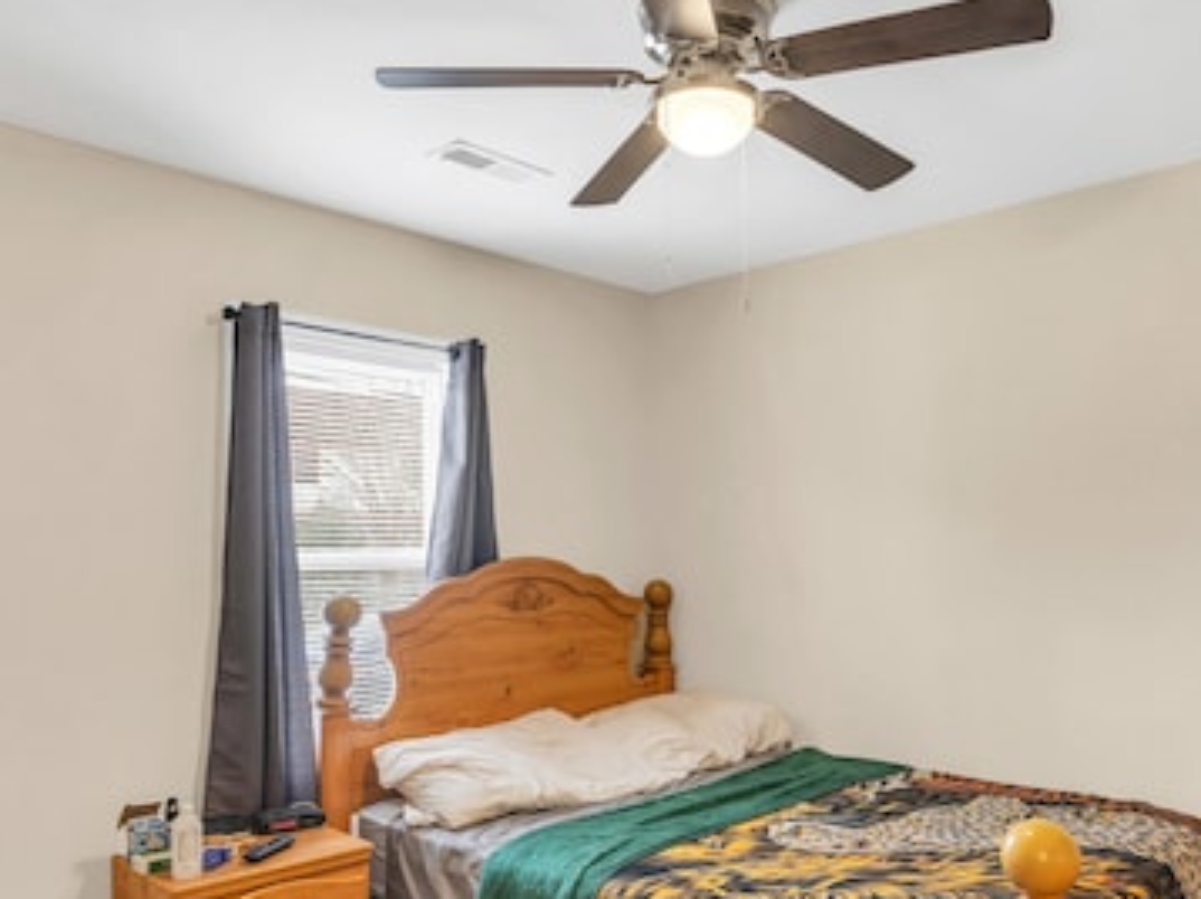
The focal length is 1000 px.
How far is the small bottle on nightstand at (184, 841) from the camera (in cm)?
249.0
